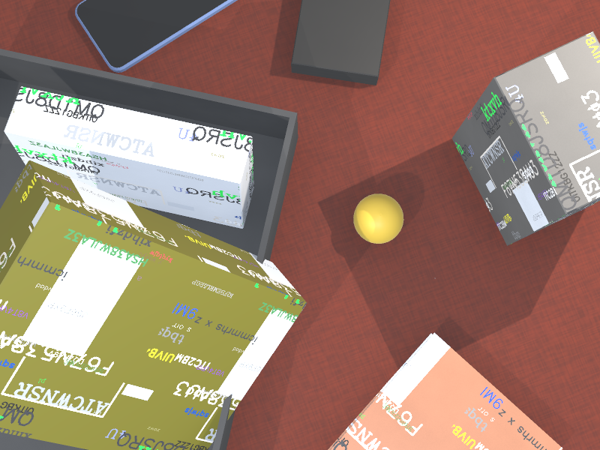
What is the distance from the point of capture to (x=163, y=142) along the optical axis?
61.7 centimetres

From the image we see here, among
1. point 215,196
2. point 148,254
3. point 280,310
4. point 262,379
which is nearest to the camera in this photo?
point 148,254

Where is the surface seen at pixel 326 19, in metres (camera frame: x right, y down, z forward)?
(0.022, -0.168, 0.710)

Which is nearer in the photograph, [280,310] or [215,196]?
[280,310]

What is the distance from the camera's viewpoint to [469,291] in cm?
70.1

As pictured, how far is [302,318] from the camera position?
698 millimetres

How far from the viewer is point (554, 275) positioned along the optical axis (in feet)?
2.304

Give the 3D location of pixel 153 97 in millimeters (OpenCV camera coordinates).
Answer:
(-115, -99, 678)

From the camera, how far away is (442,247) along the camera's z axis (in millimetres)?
706

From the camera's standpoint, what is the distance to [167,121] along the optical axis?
62.3 cm

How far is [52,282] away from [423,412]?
30.9cm

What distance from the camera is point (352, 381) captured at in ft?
2.266

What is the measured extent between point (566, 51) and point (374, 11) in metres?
0.196

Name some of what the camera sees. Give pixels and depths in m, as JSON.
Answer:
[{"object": "box", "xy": [538, 139], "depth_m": 0.553}]

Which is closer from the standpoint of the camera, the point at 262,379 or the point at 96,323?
the point at 96,323

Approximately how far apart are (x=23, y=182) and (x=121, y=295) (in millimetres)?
89

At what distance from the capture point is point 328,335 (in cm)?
69.6

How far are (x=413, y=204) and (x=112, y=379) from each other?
287mm
